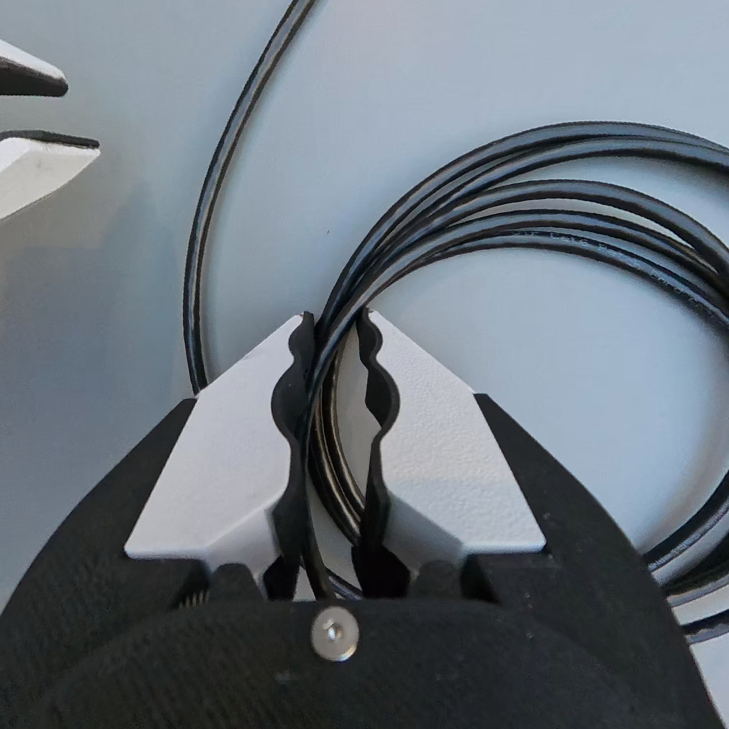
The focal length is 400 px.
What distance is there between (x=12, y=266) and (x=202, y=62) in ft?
0.389

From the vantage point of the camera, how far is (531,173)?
136mm

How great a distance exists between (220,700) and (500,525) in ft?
0.153

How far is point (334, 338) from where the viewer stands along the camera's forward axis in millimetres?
138

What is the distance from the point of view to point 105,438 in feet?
0.592

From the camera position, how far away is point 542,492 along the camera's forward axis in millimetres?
75

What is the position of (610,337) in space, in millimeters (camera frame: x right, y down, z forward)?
(87, -10, 149)

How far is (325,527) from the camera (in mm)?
178

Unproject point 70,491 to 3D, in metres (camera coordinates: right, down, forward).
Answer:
(-0.143, 0.061, 0.189)

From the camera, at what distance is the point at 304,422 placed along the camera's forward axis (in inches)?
5.93

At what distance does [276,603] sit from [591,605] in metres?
0.044

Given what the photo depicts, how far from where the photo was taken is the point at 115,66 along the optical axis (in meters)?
0.142

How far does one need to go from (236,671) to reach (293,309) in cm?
12.6

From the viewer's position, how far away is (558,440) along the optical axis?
0.523 feet

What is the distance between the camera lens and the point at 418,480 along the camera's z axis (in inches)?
2.99

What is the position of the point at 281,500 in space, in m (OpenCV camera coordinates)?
(-0.015, 0.024, 0.071)

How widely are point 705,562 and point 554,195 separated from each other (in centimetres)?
14.7

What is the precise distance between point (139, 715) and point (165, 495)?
3.3 centimetres
